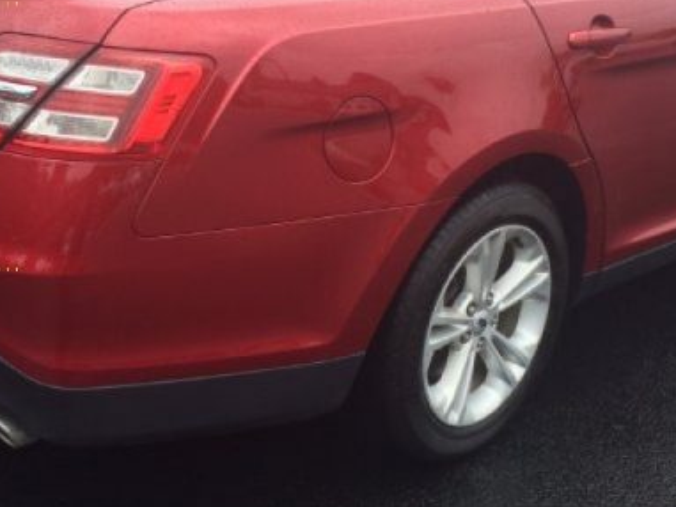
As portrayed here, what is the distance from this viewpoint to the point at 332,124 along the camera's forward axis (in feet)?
9.95

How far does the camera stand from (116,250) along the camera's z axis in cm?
279

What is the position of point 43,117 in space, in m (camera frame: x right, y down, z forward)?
(-0.57, -0.26, 2.77)

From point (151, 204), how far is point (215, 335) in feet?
1.16

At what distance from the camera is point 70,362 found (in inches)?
112

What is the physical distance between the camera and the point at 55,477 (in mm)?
3498

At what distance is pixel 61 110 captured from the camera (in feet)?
9.06

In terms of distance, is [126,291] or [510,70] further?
[510,70]

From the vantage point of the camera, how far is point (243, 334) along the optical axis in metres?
3.04

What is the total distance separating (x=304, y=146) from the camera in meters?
2.98

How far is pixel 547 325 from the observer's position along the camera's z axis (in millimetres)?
3863

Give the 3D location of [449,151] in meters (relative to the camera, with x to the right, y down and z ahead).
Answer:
(0.26, -0.24, 3.27)

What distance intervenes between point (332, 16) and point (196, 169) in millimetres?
511

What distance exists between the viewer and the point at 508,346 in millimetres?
3769

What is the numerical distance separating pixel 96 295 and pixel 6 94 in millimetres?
432

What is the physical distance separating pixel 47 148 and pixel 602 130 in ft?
5.35

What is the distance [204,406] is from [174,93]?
696 mm

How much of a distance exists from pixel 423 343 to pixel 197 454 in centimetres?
69

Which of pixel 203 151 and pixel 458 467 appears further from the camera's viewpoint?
pixel 458 467

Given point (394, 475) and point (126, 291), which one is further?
point (394, 475)

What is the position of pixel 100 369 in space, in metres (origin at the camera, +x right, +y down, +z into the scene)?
(-0.48, 0.23, 2.87)
